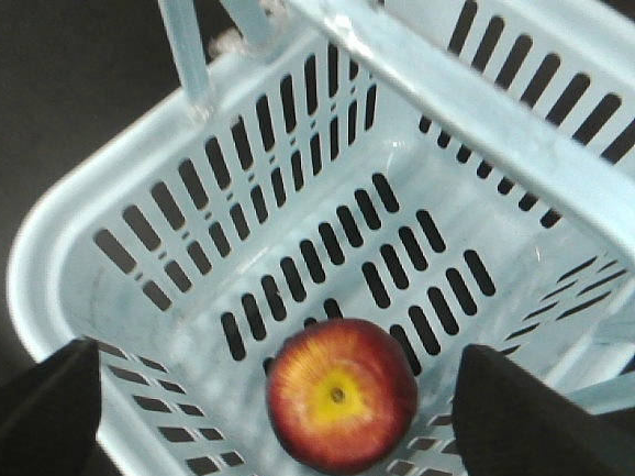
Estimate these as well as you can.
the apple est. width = 7.6 cm
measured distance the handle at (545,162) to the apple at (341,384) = 17.1 cm
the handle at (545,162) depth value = 13.6 cm
